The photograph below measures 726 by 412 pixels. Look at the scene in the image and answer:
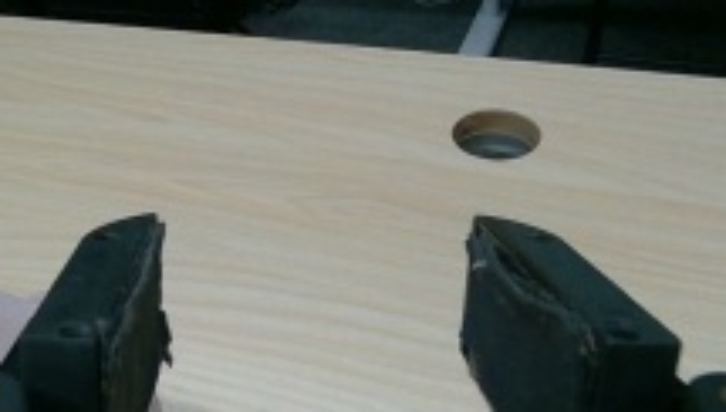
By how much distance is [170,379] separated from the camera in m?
0.317

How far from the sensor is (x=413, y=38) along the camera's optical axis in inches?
68.81

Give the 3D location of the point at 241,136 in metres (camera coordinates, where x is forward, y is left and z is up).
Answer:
(0.455, 0.077, 0.043)

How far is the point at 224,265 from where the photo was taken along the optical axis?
0.371 m

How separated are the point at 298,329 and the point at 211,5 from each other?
1.505 meters

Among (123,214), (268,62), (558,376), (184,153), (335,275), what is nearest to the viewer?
(558,376)

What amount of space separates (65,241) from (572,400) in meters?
0.364

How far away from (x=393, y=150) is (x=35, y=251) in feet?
0.694

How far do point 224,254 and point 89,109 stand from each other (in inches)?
7.28

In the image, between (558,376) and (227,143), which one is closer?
(558,376)

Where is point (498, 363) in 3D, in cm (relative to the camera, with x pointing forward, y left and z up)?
(9.2, -1.6, -1.9)

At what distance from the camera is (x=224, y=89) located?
0.497m

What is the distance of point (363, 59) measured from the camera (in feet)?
1.694

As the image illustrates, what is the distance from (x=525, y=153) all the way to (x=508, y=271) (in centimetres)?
35.6

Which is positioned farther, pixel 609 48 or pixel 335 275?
pixel 609 48

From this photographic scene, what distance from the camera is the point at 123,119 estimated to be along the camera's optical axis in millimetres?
475

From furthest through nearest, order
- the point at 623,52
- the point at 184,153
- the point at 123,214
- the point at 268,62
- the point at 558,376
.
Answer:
the point at 623,52, the point at 268,62, the point at 184,153, the point at 123,214, the point at 558,376

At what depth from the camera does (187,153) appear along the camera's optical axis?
444mm

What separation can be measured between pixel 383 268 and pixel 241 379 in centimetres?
9.1

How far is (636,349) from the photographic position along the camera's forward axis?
72 mm

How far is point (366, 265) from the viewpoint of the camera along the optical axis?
36.7cm

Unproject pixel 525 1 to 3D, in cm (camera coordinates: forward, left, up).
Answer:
(185.0, -37.9, 49.0)

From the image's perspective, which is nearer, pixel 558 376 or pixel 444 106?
pixel 558 376
